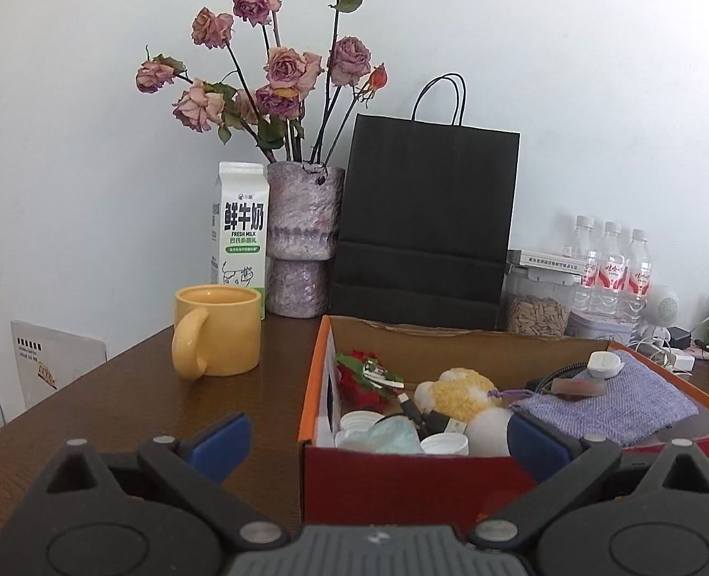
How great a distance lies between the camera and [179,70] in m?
0.537

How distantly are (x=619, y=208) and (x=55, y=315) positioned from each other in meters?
1.306

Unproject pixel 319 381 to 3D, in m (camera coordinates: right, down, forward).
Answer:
(-0.021, 0.056, 0.235)

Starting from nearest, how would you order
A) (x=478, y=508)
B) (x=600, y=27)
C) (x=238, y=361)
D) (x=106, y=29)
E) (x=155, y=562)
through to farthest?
(x=155, y=562) → (x=478, y=508) → (x=238, y=361) → (x=600, y=27) → (x=106, y=29)

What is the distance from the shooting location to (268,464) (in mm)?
257

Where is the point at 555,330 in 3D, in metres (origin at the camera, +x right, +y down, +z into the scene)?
(0.314, 0.063, 0.573)

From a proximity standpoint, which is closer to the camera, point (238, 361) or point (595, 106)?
point (238, 361)

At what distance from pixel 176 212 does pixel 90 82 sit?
17.76 inches

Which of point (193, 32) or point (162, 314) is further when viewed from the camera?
point (162, 314)

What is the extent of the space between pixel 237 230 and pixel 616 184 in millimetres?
672

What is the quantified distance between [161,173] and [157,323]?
0.312 m

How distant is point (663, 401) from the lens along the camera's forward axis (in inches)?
8.43

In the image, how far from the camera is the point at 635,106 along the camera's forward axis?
59.4 centimetres

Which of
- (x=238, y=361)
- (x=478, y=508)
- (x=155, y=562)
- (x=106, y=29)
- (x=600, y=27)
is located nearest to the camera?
(x=155, y=562)

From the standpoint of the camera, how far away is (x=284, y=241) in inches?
23.55

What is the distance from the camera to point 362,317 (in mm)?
613

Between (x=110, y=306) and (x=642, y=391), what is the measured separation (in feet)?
3.130

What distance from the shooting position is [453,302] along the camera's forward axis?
591 millimetres

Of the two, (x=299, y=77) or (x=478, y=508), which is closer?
(x=478, y=508)

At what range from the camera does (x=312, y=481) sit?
166 millimetres

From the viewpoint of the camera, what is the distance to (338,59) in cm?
48.2

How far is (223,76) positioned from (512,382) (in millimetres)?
730

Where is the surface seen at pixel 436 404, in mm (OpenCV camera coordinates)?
(55, 78, 259)
